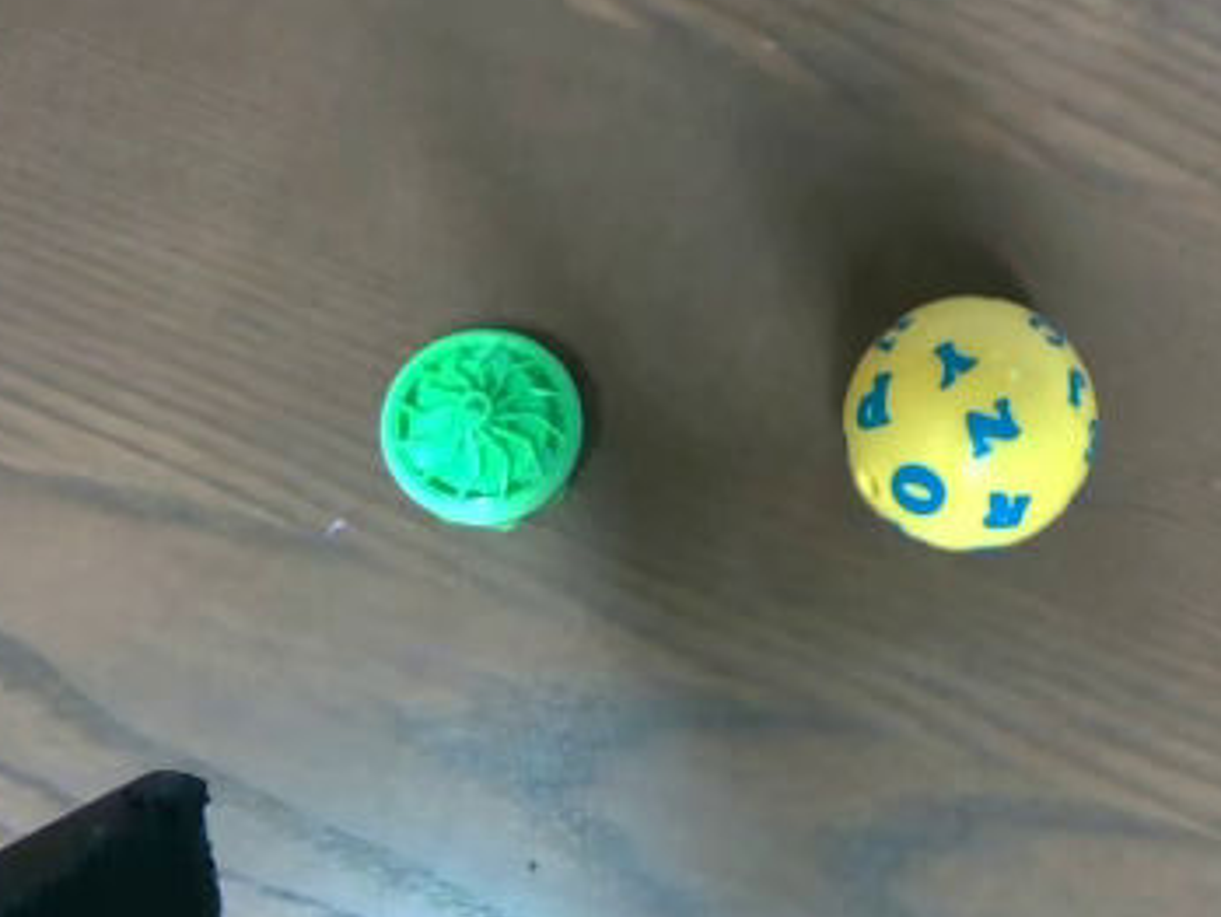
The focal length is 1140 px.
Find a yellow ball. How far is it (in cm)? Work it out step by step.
Location: (967, 418)
Edges: (844, 423), (1096, 423)
Span in pixels = 1096 - 844 = 252 px
Actual span ~ 6.1 cm
Depth = focal length * actual span / span in pixels = 1140 * 6.1 / 252 = 27.6 cm
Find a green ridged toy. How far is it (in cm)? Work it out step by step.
Location: (488, 404)
Edges: (383, 428), (582, 428)
Span in pixels = 582 - 383 = 199 px
Actual span ~ 5.1 cm
Depth = focal length * actual span / span in pixels = 1140 * 5.1 / 199 = 29.2 cm
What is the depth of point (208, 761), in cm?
29.3
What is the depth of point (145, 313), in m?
0.32
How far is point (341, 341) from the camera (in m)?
0.32
